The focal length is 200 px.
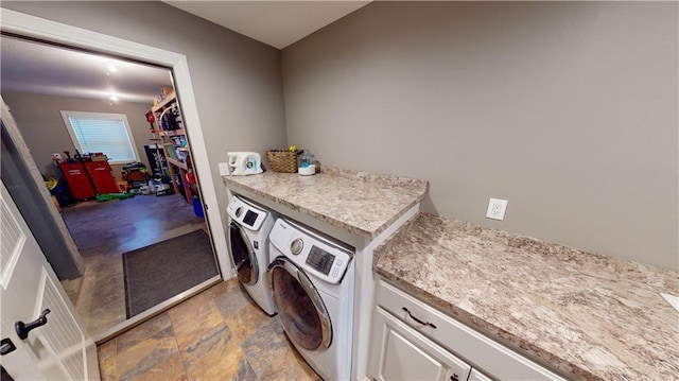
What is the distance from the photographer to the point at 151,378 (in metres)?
1.14

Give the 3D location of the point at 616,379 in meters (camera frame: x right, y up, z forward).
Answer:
(0.66, -0.45, 0.47)

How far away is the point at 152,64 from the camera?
1.26 meters

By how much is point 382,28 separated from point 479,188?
1.13m

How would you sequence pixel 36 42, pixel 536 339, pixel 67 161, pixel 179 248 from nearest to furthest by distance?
1. pixel 536 339
2. pixel 36 42
3. pixel 179 248
4. pixel 67 161

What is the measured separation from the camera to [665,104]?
26.6 inches

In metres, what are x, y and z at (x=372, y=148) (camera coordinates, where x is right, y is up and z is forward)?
(0.25, 0.32, 1.46)

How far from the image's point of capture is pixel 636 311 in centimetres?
65

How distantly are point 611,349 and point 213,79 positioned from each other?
233cm

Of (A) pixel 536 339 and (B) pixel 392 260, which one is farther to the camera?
(B) pixel 392 260

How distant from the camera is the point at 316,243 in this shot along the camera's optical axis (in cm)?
95

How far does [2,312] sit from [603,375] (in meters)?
1.54

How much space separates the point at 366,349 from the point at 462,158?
1.15m

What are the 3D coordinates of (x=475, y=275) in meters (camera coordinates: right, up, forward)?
(0.55, -0.34, 0.80)

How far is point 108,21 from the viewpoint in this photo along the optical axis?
3.52ft

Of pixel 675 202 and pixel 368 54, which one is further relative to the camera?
pixel 368 54

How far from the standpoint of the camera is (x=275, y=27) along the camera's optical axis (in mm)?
1494

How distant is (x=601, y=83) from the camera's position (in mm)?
754

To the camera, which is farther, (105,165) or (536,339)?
(105,165)

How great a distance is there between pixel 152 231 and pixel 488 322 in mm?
3772

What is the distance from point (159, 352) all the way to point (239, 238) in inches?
32.4

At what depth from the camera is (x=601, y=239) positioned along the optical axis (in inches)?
33.6

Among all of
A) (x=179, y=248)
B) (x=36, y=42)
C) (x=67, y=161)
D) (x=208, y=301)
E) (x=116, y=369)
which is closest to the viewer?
(x=36, y=42)
